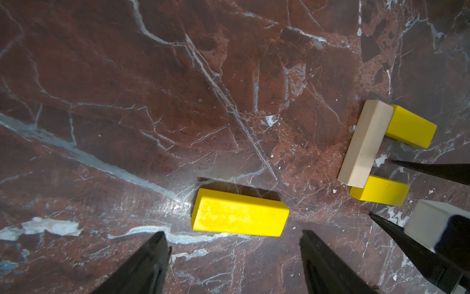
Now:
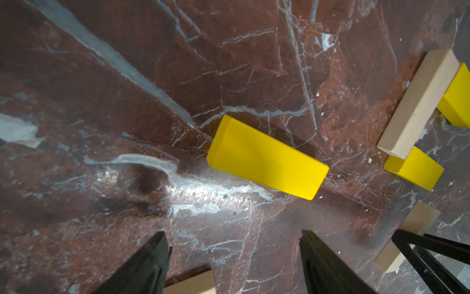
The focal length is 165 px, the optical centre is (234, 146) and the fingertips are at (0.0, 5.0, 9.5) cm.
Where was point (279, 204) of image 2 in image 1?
[257, 240]
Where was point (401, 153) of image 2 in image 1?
[357, 184]
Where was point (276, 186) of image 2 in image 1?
[248, 231]
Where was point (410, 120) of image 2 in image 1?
[358, 159]
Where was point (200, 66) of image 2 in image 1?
[177, 162]
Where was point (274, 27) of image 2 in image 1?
[226, 124]
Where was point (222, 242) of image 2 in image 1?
[213, 276]
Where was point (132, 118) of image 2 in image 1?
[136, 205]
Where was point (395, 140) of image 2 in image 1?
[349, 176]
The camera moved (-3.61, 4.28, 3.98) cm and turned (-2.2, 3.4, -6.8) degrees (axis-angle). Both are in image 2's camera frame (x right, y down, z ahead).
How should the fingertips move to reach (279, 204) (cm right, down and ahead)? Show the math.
Match in image 1: (257, 240)
Lens distortion: small
Without the rotation = (257, 240) rotated by (2.2, -3.4, 6.8) degrees = (236, 233)
Shift in x = 236 − 279 = -43 px
Pixels from centre = 236 − 234 = 2 px
Depth = (focal length × move right − pixels from centre × move ahead) ÷ shift = (165 × (-3.61) − 2 × 3.98) ÷ (-43) = (-595.65 − 7.96) ÷ (-43) = -603.61 ÷ (-43) = 14.0 cm
Right of the camera ≈ 3.9 cm
Down from the camera ≈ 4.6 cm
Offset = (right, down, depth) − fingertips = (3.9, 4.6, 14.0) − (0.0, 5.0, 9.5) = (3.9, -0.4, 4.5) cm
Would the fingertips close on that exact spot? no
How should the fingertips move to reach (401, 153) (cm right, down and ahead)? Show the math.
Match in image 1: (357, 184)
Lens distortion: small
Without the rotation = (357, 184) rotated by (2.2, -3.4, 6.8) degrees = (337, 189)
Shift in x = 337 − 401 = -64 px
Pixels from centre = 337 − 234 = 103 px
Depth = (focal length × move right − pixels from centre × move ahead) ÷ shift = (165 × (-3.61) − 103 × 3.98) ÷ (-64) = (-595.65 − 409.94) ÷ (-64) = -1005.59 ÷ (-64) = 15.7 cm
Right of the camera = (x − centre x) × depth ÷ focal length = (401 − 234) × 15.7 ÷ 165 = 15.9 cm
Down from the camera = (y − centre y) × depth ÷ focal length = (153 − 146) × 15.7 ÷ 165 = 0.7 cm
Offset = (right, down, depth) − fingertips = (15.9, 0.7, 15.7) − (0.0, 5.0, 9.5) = (15.9, -4.3, 6.2) cm
Would the fingertips close on that exact spot? no
